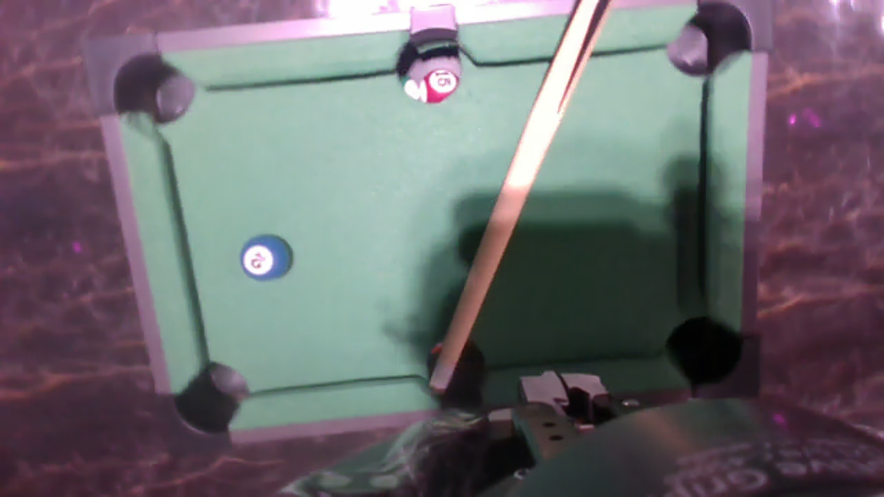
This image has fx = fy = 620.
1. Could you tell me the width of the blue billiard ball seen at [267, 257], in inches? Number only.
1.1
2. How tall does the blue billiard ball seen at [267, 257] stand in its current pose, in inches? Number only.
1.0
